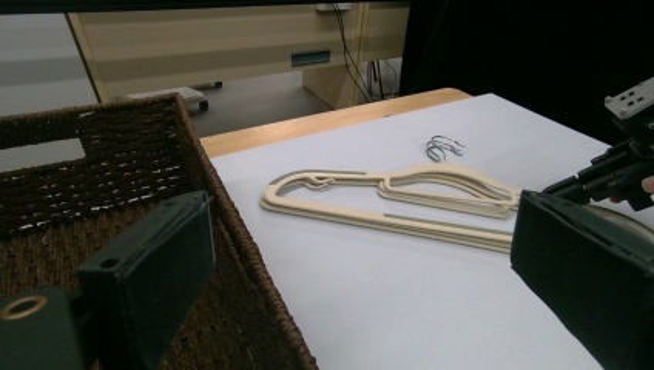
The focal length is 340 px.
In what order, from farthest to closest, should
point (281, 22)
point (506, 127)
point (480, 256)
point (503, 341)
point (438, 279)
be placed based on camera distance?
point (281, 22), point (506, 127), point (480, 256), point (438, 279), point (503, 341)

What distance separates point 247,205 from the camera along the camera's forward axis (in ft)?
1.25

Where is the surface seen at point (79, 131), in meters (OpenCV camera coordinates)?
(-0.226, -0.048, 0.303)

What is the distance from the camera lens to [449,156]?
19.60 inches

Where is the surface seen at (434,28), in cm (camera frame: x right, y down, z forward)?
(46.1, -66.5, 141.6)

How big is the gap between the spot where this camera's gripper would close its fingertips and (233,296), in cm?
18.1

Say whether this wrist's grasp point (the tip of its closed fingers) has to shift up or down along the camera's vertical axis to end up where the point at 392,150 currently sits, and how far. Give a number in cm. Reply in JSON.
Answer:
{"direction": "up", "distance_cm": 5.7}

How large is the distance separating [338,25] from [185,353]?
1626 millimetres

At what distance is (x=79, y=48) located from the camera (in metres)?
1.14

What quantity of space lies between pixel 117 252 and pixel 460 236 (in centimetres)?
34.9

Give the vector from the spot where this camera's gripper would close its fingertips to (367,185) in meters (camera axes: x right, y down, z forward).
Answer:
(0.043, -0.005, 0.315)

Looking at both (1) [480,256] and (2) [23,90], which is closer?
(1) [480,256]

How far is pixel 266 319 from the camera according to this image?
167mm

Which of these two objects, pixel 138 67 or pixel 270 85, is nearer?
pixel 138 67

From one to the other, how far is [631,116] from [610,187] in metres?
0.07

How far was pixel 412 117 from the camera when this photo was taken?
59.8 centimetres

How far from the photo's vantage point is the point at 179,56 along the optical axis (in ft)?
4.36

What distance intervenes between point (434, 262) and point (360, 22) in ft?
5.15

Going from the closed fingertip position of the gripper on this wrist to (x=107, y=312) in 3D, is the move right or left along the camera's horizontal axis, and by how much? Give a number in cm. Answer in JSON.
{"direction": "left", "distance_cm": 5.0}

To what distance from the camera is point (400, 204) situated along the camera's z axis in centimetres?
40.1

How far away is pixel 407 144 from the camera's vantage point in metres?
0.52

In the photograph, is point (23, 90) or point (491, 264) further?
point (23, 90)

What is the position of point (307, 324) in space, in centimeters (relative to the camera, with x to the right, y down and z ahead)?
(-1.5, 11.4, 26.9)

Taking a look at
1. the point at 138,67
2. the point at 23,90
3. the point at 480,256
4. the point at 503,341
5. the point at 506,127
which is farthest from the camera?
the point at 138,67

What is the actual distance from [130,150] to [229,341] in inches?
8.46

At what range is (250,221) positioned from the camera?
1.188 ft

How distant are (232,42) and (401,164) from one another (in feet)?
3.95
